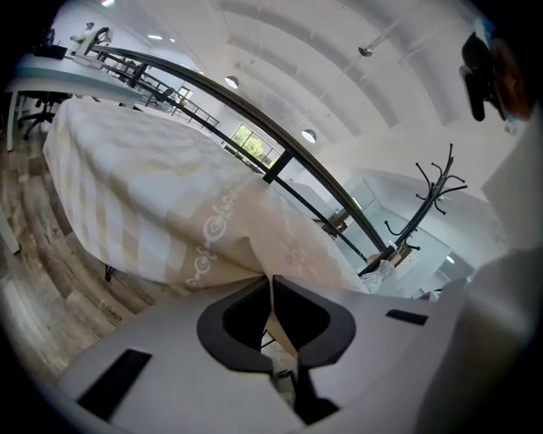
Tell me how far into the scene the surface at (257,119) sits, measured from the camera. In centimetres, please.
The distance from the camera to the surface at (257,119) is 48.1 centimetres.
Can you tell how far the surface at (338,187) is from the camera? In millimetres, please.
In camera coordinates, the surface at (338,187) has a depth of 633 millimetres.
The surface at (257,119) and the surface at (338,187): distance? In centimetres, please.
The distance of the surface at (257,119) from the surface at (338,187) is about 52.0 centimetres.
